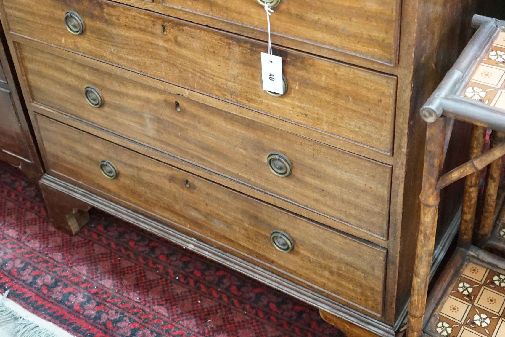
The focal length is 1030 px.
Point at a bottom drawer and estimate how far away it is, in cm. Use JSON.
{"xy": [219, 214], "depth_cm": 231.3}
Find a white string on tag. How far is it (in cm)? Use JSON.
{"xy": [269, 32], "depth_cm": 191.7}
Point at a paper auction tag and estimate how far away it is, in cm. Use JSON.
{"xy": [272, 73], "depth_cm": 196.5}
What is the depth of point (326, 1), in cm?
181.4
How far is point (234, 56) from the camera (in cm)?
201.0
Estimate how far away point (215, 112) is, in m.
2.144
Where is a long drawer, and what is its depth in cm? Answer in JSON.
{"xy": [208, 60], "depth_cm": 206.4}
